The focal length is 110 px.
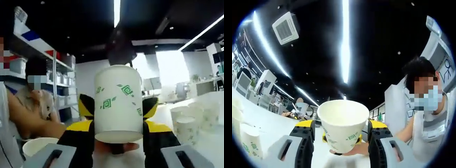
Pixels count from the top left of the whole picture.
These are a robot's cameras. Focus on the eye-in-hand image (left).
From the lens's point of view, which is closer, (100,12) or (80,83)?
(100,12)

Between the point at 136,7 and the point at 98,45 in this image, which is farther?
the point at 98,45

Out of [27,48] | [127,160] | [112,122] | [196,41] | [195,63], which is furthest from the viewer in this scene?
[195,63]

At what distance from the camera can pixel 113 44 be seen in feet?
3.466

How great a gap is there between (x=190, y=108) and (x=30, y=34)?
10.268 feet

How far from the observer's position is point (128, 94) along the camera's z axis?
0.378 feet

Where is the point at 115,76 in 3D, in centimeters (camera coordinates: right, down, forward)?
(0.4, -0.9, 12.6)

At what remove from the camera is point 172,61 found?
15.546ft

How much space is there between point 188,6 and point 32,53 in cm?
398.3

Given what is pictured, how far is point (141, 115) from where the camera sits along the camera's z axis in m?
0.112

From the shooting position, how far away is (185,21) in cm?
259.5

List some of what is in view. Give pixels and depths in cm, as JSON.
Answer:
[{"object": "held paper cup", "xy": [118, 103], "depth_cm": 10.8}]

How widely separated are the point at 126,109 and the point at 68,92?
3673mm

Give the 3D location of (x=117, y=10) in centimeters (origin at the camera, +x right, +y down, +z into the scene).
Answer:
(9.7, -152.8, 189.9)

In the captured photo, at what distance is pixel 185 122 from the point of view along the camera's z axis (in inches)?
7.36

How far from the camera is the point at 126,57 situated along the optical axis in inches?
34.61

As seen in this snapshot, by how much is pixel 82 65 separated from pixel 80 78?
0.609 metres

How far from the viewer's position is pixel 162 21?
107.81 inches
